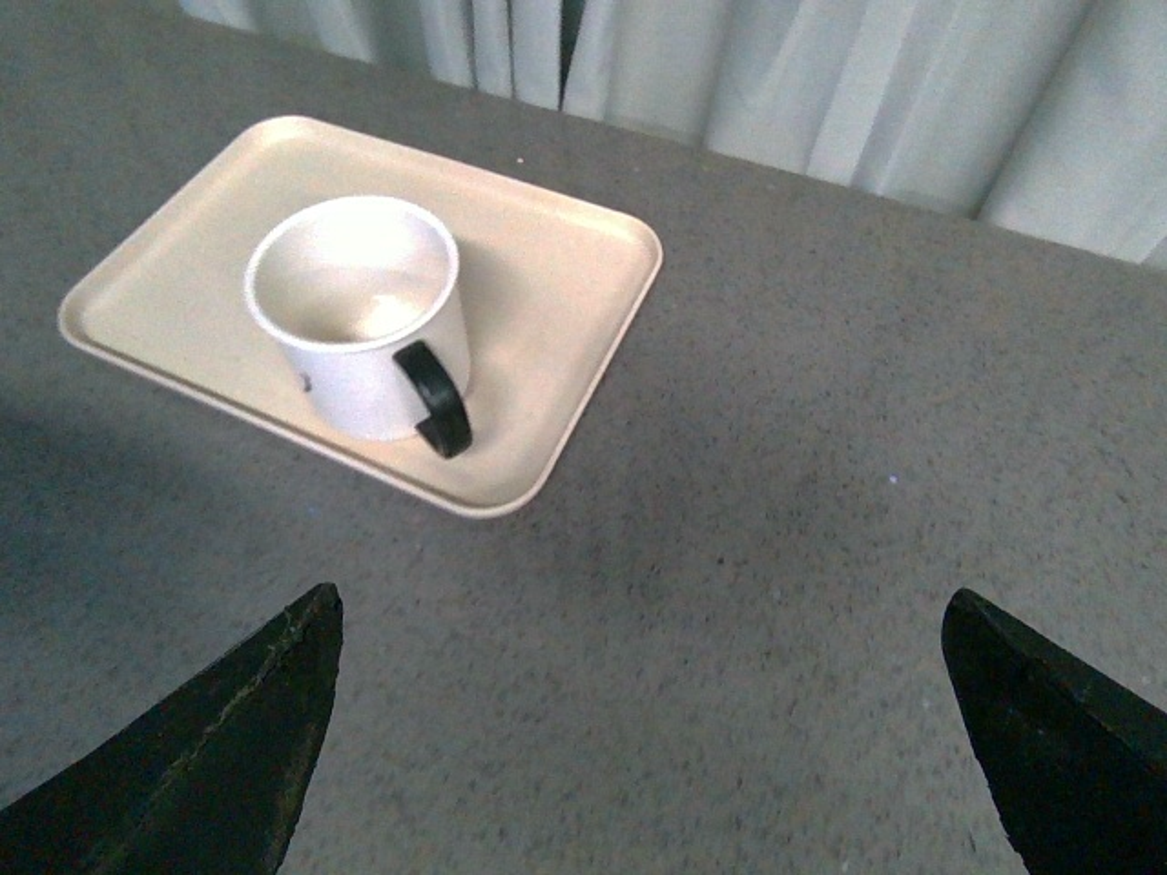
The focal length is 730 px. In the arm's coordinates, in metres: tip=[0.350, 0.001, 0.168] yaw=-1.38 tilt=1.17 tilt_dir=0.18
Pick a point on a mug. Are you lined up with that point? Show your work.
Mug: pixel (351, 281)
Where the gripper would land if lowered vertically: (581, 852)
Offset right in the picture ≈ -0.123 m
Offset up in the picture ≈ 0.249 m
Picture right, in the arm's axes = (cos(yaw), sin(yaw)) = (cos(-1.38), sin(-1.38)) = (0.190, -0.982)
Picture up, in the arm's axes = (-sin(yaw), cos(yaw)) = (0.982, 0.190)
Move = offset right × picture right + offset up × picture up = -0.123 × (0.190, -0.982) + 0.249 × (0.982, 0.190) = (0.221, 0.168) m
Target = tip + move = (0.350, 0.001) + (0.221, 0.168) = (0.571, 0.169) m
Distance to move = √(0.221² + 0.168²) = 0.278 m
Lined up (within 0.02 m)? 0.278 ≥ 0.02, so no
